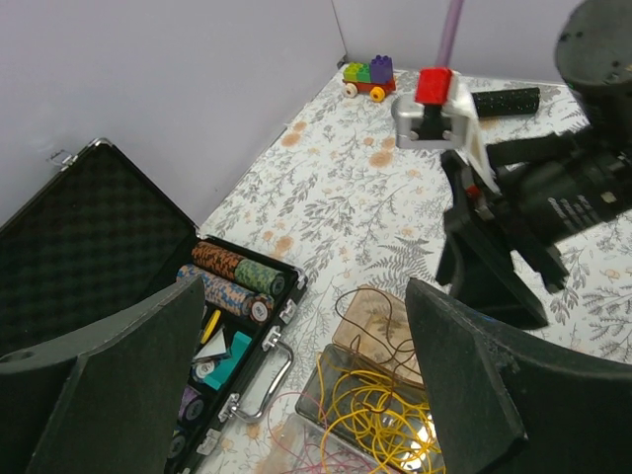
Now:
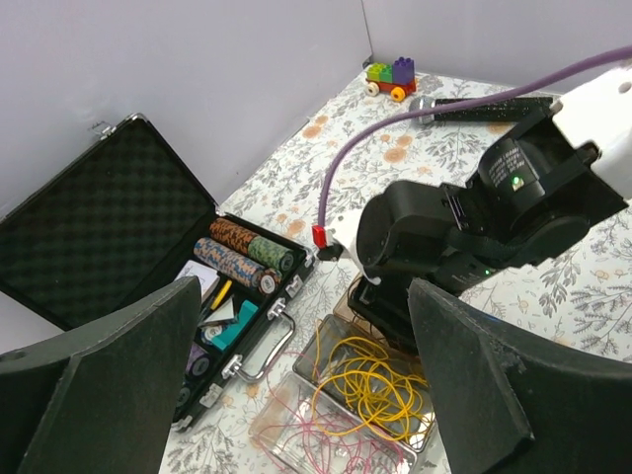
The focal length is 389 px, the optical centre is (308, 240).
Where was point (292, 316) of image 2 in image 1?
[289, 344]
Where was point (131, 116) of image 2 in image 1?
[94, 141]
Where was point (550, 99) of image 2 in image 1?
[537, 89]
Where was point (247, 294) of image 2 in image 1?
[238, 324]
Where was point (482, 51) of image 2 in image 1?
[460, 44]
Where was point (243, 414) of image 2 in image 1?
[246, 458]
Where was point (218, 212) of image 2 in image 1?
[199, 235]
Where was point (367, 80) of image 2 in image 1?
[344, 81]
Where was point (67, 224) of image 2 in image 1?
[32, 267]
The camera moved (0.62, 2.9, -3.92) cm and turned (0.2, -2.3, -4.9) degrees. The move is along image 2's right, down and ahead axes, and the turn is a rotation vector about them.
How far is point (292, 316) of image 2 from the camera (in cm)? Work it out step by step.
In image 1: (289, 344)
Lens distortion: small
Corrected for the turn = (289, 344) rotated by (-0.2, 2.3, 4.9) degrees = (296, 344)
Parallax in y = 344 - 316 = 28 px
Pixels from centre = 344 - 240 = 104 px
Depth = (focal length · move down - pixels from centre · move ahead) / parallax = (389 · 2.9 - 104 · (-3.92)) / 28 = (1128.1 - (-407.68)) / 28 = 1535.78 / 28 = 54.8 cm
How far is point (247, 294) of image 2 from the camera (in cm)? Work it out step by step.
In image 1: (238, 324)
Lens distortion: small
Corrected for the turn = (238, 324) rotated by (-0.2, 2.3, 4.9) degrees = (247, 319)
Parallax in y = 319 - 294 = 25 px
Pixels from centre = 319 - 240 = 79 px
Depth = (focal length · move down - pixels from centre · move ahead) / parallax = (389 · 2.9 - 79 · (-3.92)) / 25 = (1128.1 - (-309.68)) / 25 = 1437.78 / 25 = 57.5 cm
